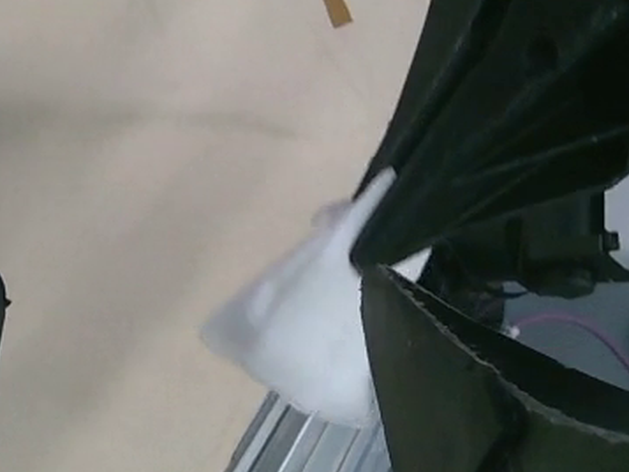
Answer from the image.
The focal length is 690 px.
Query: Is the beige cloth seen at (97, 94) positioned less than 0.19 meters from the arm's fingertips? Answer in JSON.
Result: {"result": false}
